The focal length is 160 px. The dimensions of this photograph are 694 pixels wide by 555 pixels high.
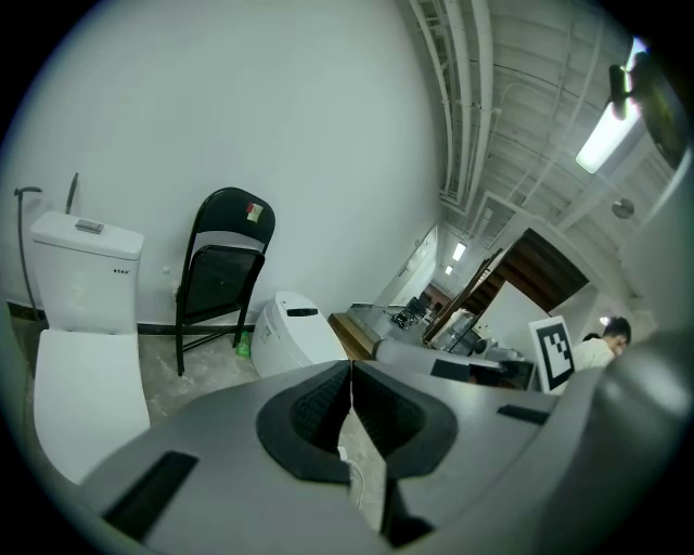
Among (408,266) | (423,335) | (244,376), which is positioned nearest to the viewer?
(244,376)

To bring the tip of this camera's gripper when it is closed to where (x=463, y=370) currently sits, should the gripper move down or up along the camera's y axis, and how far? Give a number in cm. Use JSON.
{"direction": "down", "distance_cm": 2.1}

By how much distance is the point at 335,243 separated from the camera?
138.8 centimetres

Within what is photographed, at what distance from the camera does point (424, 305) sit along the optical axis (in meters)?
5.84

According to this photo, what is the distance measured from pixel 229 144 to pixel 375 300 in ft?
10.13

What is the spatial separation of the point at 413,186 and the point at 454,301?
2.94 metres

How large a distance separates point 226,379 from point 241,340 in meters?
0.34

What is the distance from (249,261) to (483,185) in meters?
2.85

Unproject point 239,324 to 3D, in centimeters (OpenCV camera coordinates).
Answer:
(-77.1, 31.5, 98.9)

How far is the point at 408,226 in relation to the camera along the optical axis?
2.22 metres

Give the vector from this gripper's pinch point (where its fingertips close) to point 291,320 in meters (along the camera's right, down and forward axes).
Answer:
(-0.364, 0.194, 0.827)

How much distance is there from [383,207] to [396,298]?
128.10 inches

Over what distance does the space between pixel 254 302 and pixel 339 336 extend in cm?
116.4

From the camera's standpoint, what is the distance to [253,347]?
1.02 metres

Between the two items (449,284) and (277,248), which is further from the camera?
(449,284)

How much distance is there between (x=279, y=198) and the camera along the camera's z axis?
81.8 centimetres

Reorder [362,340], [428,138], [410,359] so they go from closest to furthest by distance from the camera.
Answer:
[410,359]
[428,138]
[362,340]

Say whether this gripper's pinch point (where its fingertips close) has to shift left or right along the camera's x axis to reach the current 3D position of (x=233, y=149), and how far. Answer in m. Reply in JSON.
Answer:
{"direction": "left", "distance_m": 0.513}

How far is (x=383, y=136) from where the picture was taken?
97.7 cm

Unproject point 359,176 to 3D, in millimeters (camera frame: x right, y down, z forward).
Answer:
(66, -768, 1101)

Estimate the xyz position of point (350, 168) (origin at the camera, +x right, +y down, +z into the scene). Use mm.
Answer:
(2, -765, 1005)

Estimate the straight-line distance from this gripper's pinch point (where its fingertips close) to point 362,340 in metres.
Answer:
2.05

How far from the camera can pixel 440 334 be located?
2.69 meters

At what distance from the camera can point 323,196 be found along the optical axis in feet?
3.32

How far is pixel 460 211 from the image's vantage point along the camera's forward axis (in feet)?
7.58

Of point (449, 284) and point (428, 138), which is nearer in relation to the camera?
point (428, 138)
